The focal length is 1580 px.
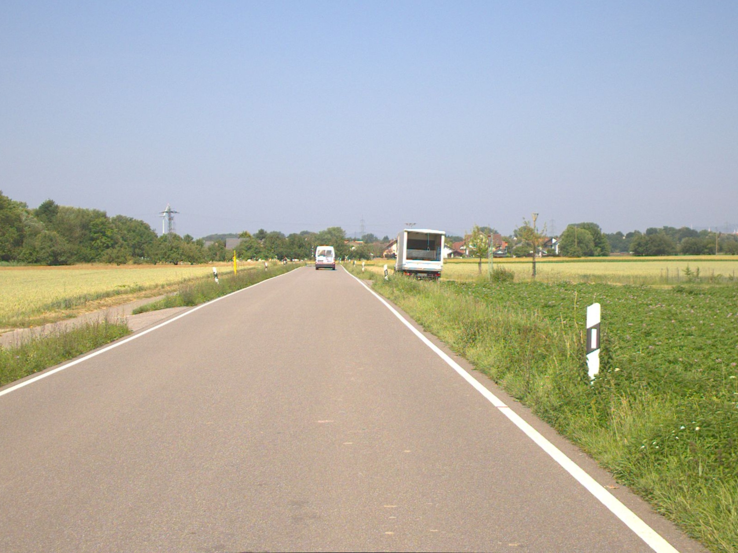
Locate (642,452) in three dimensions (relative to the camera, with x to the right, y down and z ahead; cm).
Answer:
(186, 119, 1078)

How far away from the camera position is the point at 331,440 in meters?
12.8

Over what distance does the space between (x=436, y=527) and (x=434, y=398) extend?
7.73m

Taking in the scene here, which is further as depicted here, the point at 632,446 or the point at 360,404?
the point at 360,404

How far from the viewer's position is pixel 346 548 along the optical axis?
8105mm

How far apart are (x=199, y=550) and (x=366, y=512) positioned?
1.53 m

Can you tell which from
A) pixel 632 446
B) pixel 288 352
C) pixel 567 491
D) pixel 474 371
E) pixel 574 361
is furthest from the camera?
pixel 288 352

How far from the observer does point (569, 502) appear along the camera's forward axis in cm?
977

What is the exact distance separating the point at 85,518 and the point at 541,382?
7.89 m

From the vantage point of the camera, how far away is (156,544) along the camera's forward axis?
833 cm

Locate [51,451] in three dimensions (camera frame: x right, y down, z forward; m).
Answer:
(-2.51, 1.38, 12.47)

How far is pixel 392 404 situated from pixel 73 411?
10.4 feet

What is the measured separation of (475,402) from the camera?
16.1m

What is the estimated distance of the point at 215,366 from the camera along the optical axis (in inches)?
827

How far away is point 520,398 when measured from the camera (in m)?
16.8

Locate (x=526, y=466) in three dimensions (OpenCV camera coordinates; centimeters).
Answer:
(113, 136, 1137)

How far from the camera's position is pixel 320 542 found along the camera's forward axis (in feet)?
27.2

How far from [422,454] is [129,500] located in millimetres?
2936

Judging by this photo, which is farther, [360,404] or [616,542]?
[360,404]

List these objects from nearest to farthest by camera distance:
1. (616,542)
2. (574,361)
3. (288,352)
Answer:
(616,542) < (574,361) < (288,352)

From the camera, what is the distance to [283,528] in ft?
28.3

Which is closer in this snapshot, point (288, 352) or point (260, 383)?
point (260, 383)

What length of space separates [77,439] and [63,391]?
524 centimetres
